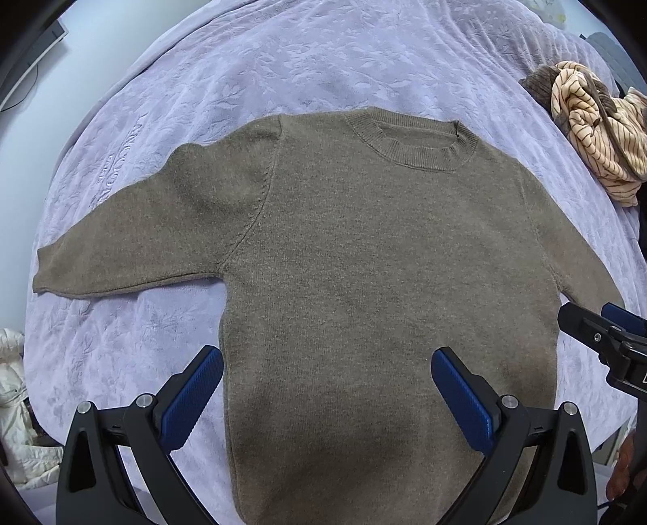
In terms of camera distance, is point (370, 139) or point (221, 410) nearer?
point (221, 410)

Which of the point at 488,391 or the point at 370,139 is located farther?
the point at 370,139

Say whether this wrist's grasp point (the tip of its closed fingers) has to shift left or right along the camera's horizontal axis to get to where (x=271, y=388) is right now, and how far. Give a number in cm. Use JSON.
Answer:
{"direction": "left", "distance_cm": 4.3}

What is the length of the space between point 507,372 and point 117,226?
467 millimetres

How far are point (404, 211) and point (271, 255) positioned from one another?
131 millimetres

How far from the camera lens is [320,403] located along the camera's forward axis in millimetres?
187

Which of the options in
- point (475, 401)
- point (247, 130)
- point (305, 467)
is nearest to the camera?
point (475, 401)

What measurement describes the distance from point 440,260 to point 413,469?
0.665ft

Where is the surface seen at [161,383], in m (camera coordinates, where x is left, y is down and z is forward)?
(0.160, 0.107, 0.191)

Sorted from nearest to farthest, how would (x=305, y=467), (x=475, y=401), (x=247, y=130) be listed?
(x=475, y=401)
(x=305, y=467)
(x=247, y=130)

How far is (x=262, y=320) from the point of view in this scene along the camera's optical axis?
20.0 centimetres

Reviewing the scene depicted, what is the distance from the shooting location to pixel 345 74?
278 mm

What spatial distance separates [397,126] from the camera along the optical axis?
249 millimetres

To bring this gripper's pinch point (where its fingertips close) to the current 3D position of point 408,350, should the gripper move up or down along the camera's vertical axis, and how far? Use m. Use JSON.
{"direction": "down", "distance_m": 0.030}

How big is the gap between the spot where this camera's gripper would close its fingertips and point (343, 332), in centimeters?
7.4

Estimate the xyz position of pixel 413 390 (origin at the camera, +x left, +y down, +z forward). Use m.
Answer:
(-0.077, 0.100, 0.191)

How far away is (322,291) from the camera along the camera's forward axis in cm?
20.7

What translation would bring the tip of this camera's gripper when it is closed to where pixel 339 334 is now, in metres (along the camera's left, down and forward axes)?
(-0.012, 0.014, 0.071)

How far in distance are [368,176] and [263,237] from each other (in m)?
0.119

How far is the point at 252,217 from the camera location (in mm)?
214

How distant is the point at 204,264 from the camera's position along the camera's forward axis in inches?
8.18

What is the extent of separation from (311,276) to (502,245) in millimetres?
210

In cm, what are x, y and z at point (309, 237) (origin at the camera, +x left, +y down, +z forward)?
(1.3, -3.2, 21.4)

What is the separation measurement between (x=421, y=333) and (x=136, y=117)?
0.513 metres

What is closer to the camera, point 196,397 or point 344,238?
point 196,397

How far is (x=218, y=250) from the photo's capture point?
209 mm

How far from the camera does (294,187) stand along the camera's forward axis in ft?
0.730
